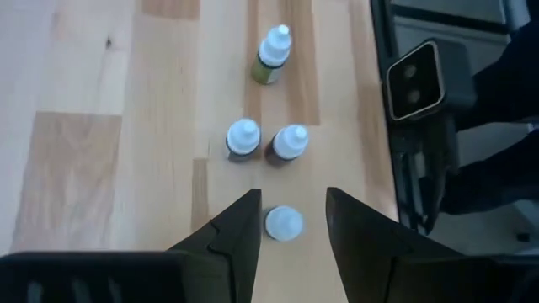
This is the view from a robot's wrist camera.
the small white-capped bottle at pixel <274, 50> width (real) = 1.8 cm
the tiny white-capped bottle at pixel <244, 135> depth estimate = 13.8 cm
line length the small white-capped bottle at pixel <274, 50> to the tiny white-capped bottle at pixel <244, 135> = 5.8 cm
